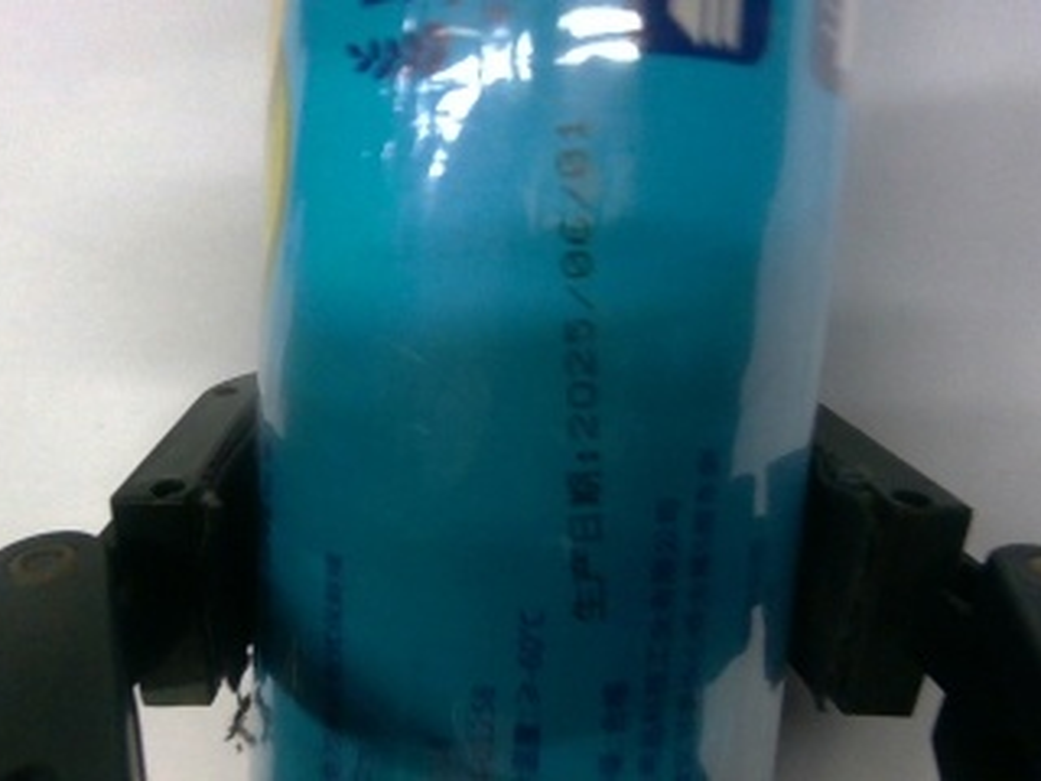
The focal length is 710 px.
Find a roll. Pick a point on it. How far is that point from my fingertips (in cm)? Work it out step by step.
Where the fingertips would meet: at (484, 431), depth ≈ 11.2 cm
Roll: at (535, 327), depth ≈ 5.6 cm
Ahead = object depth - fingertip depth = 5.6 - 11.2 = -5.6 cm
Right of the fingertips ≈ 0.0 cm
Down from the fingertips ≈ -1.2 cm
Distance = sqrt(ahead^2 + right^2 + down^2) = sqrt((-5.6)^2 + 0.0^2 + (-1.2)^2) = 5.7 cm
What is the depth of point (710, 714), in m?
0.066
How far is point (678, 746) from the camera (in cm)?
6.5
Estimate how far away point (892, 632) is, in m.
0.069
